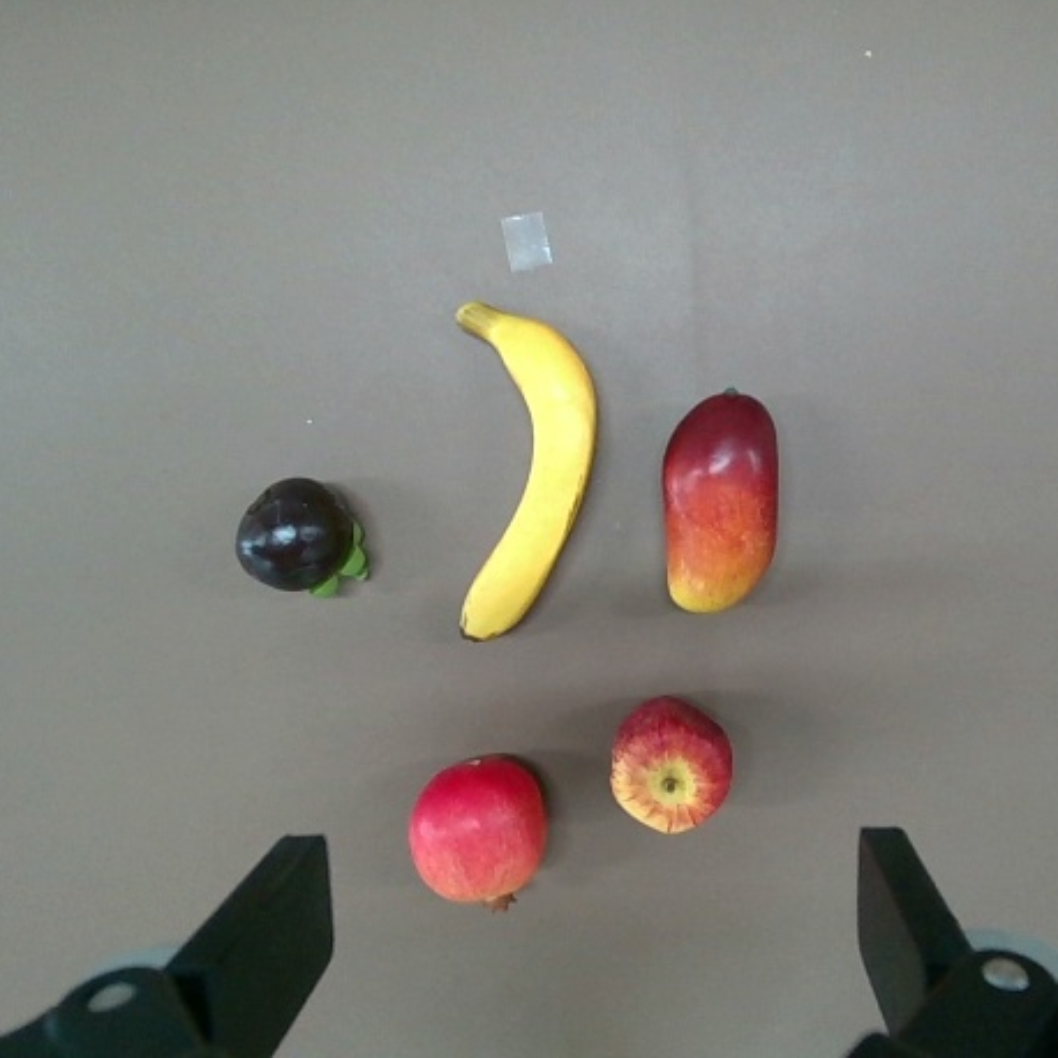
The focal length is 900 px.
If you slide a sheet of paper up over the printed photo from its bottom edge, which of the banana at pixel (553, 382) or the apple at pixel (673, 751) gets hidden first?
the apple

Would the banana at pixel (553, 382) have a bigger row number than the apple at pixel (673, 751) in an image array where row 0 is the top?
no

